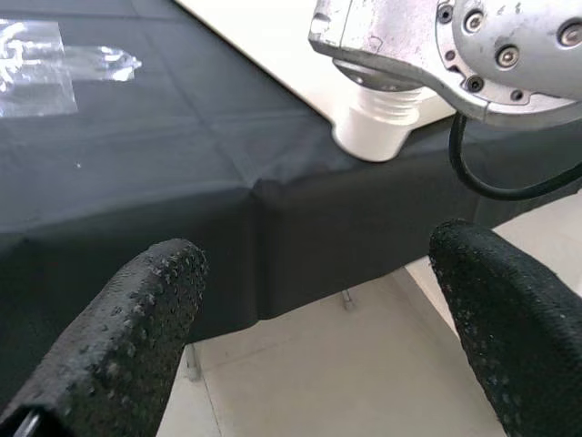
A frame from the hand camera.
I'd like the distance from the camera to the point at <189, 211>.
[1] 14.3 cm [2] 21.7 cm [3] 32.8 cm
[2]
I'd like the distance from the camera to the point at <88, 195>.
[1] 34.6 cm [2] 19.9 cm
[2]
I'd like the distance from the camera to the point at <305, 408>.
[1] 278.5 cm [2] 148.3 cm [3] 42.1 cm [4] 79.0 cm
[4]
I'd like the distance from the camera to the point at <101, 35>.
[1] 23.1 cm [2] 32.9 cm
[2]
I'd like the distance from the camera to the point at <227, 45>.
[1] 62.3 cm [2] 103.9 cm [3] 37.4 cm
[3]
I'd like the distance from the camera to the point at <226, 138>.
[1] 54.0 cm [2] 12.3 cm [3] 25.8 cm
[3]
